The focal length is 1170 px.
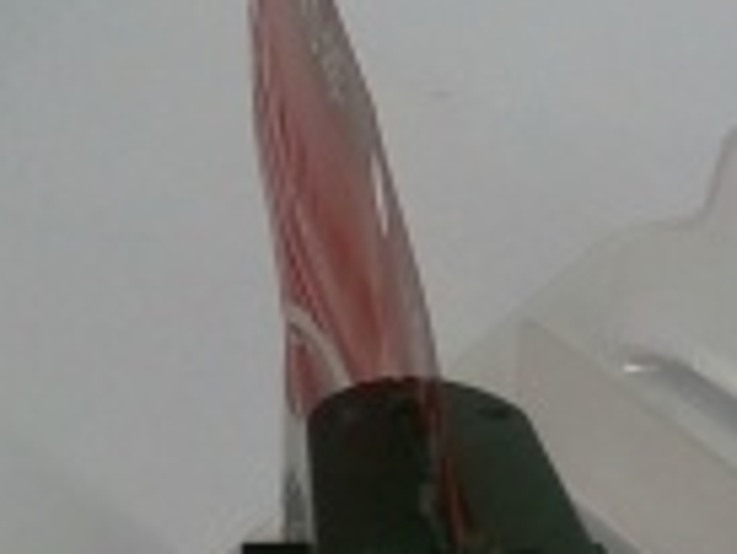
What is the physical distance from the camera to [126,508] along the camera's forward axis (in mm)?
348

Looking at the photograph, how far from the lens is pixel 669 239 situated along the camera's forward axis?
12.76 inches

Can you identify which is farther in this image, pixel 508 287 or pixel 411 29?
pixel 411 29

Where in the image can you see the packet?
(330,255)

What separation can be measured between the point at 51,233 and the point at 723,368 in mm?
238

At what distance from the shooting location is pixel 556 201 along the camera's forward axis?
0.40 m

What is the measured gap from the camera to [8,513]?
35.2 centimetres

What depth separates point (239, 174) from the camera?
432mm

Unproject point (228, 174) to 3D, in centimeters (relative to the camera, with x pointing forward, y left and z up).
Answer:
(43.3, 5.1, 3.6)

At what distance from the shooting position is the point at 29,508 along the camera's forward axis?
0.35 metres

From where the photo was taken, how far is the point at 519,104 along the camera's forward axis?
0.43m

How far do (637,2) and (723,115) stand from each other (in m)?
0.07

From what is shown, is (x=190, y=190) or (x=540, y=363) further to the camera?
(x=190, y=190)

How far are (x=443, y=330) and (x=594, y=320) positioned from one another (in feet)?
0.16

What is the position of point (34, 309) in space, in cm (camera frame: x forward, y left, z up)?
(40.5, 11.7, -1.2)

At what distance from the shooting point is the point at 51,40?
0.50m

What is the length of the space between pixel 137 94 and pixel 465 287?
6.56 inches
